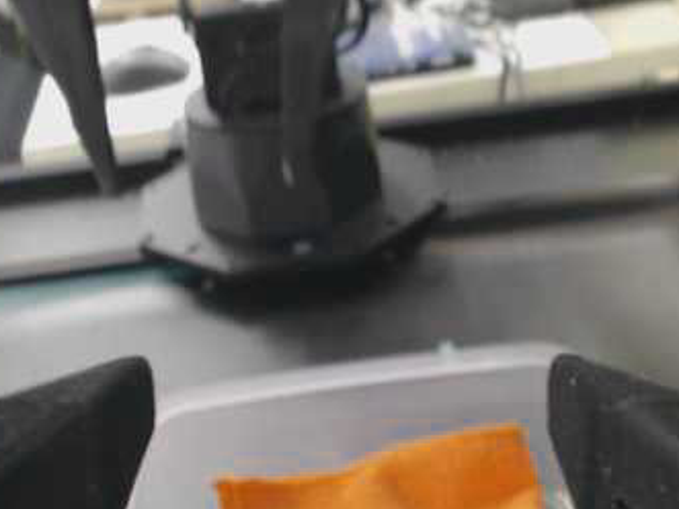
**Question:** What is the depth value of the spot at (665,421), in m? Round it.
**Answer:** 0.12 m.

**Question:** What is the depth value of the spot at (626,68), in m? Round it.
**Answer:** 1.20 m.

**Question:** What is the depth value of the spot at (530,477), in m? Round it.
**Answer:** 0.57 m.

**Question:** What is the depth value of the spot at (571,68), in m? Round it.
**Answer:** 1.18 m.

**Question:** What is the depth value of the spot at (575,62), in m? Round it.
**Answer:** 1.18 m.

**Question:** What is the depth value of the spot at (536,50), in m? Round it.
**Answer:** 1.21 m.

